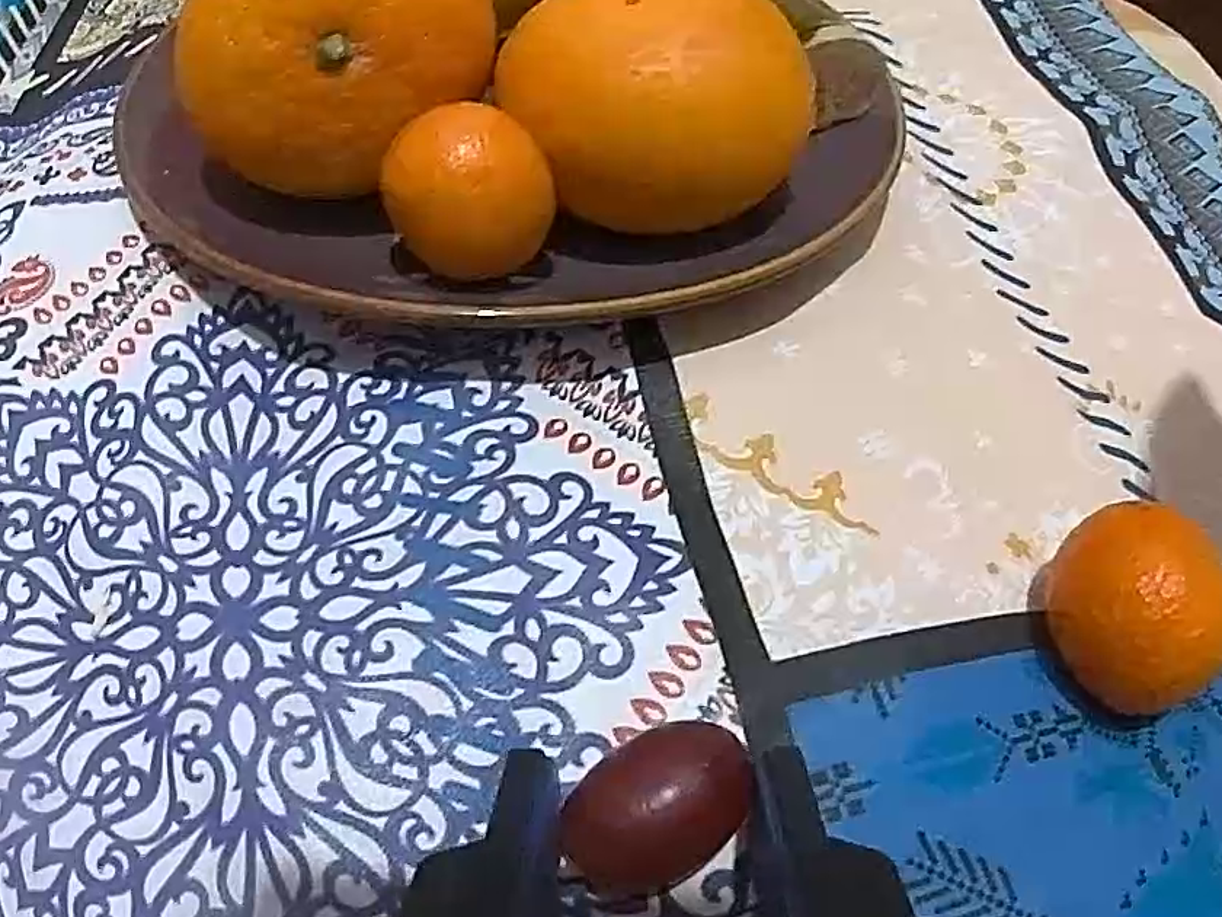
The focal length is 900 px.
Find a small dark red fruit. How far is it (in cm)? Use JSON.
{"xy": [653, 805], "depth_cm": 11.3}
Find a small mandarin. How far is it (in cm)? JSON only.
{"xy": [464, 187], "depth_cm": 14.2}
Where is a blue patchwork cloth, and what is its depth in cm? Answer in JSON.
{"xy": [252, 601], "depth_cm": 13.3}
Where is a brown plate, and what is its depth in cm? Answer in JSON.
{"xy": [803, 235], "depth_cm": 17.1}
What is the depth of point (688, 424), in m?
0.162
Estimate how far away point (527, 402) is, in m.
0.161
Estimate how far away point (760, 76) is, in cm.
15.3
